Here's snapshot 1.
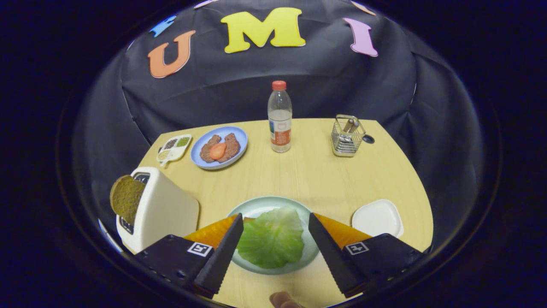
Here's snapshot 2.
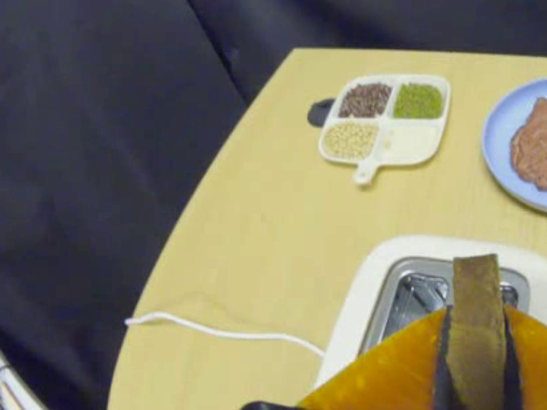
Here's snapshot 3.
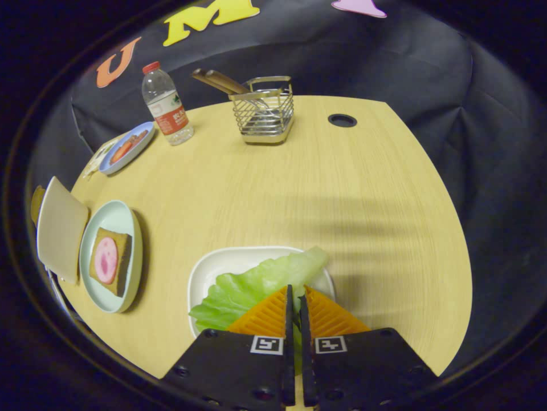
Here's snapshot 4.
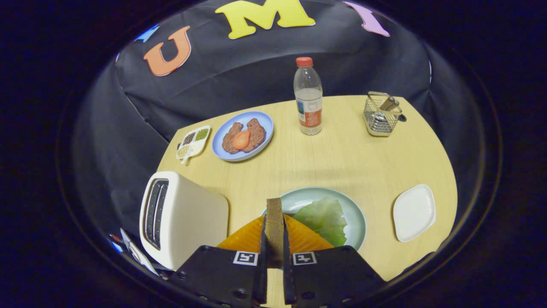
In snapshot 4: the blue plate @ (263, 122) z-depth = 43.8 centimetres
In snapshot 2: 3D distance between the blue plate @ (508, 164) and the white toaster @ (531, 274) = 25.7 centimetres
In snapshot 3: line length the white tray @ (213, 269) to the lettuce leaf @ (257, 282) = 5.3 centimetres
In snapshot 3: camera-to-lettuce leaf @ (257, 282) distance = 14.6 centimetres
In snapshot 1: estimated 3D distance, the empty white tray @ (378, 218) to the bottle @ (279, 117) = 38.3 centimetres
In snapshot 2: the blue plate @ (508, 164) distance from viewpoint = 40.3 centimetres
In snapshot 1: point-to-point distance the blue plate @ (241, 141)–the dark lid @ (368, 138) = 48.4 centimetres
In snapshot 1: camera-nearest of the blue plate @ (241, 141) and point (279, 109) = Point (279, 109)
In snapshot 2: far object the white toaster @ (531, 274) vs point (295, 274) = Point (295, 274)
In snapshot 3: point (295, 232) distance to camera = 18.7 centimetres
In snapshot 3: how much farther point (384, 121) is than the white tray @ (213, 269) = 12.1 centimetres
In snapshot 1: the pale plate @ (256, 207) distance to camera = 28.6 centimetres
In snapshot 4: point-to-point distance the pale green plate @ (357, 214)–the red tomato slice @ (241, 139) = 36.1 centimetres
